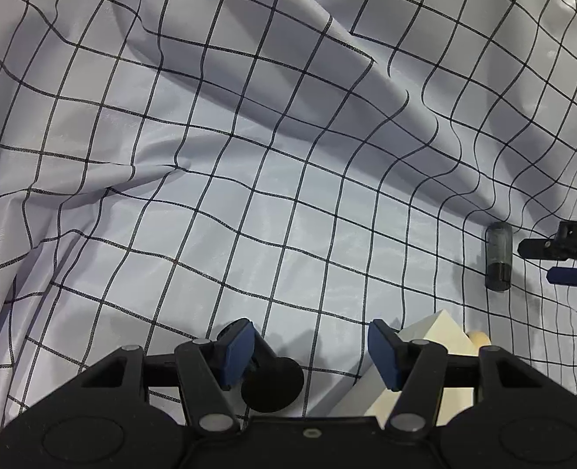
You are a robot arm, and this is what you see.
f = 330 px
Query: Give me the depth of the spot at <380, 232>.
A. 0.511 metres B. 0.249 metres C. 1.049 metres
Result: B
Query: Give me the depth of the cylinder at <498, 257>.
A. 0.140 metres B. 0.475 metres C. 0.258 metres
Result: C
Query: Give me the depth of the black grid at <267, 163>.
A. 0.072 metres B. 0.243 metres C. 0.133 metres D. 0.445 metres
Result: B
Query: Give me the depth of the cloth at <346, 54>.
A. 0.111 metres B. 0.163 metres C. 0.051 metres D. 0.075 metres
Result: B
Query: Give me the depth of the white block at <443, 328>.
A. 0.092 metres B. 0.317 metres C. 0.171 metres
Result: C
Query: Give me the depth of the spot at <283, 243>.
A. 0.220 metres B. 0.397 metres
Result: A
